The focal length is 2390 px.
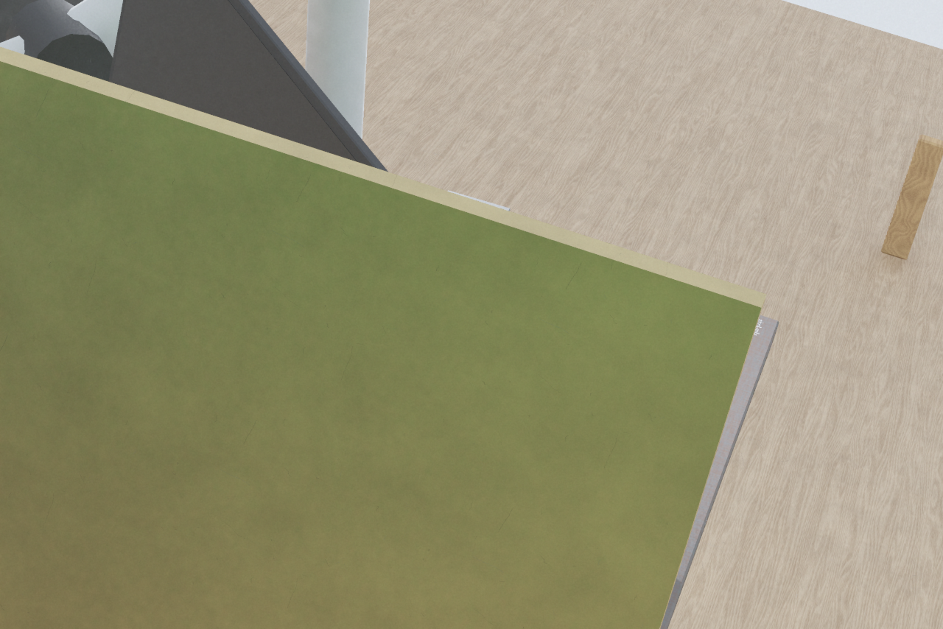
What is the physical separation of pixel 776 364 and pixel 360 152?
294.3 cm

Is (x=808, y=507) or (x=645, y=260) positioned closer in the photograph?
(x=645, y=260)

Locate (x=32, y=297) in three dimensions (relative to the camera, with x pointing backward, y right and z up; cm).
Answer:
(-140.5, -25.7, 1.0)

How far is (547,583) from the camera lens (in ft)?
4.556

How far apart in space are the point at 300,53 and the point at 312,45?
297.1 cm

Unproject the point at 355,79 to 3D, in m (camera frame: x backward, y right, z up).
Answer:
(-2.339, -0.113, 0.229)

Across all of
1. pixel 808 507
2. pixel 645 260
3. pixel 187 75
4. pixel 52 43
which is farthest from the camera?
pixel 808 507

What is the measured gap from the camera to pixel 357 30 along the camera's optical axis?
231.2 centimetres

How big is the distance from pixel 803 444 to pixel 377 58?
1656 mm

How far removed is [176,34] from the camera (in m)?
1.851

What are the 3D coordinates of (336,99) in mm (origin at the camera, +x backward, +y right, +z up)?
(-2341, -132, 210)

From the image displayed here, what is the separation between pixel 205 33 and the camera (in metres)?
1.792

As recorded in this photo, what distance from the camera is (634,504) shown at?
4.446 feet

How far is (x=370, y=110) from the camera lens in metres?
5.060

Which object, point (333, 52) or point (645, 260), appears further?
point (333, 52)

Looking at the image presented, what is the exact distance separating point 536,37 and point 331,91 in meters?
3.441

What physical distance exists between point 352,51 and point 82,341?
959mm

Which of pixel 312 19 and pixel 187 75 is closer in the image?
pixel 187 75

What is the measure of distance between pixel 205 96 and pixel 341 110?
56.3 centimetres

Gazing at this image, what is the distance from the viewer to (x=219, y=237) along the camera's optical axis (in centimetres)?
135.9

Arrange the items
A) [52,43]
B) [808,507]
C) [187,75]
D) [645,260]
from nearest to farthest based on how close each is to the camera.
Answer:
[645,260] < [187,75] < [52,43] < [808,507]

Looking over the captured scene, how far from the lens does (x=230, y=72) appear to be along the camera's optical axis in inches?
68.67

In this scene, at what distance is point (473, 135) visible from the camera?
5.069 m
